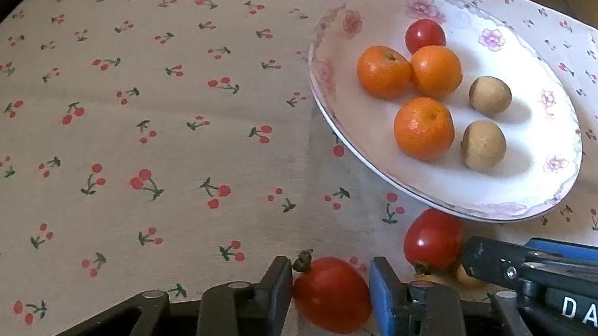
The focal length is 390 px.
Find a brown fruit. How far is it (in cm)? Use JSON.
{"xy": [482, 146], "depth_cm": 20.6}
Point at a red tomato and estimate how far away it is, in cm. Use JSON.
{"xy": [424, 32], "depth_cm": 24.4}
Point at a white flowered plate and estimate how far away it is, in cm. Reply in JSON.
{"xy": [538, 169], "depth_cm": 22.3}
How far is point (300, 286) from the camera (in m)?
0.14
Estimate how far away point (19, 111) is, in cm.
17.9
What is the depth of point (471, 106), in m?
0.25
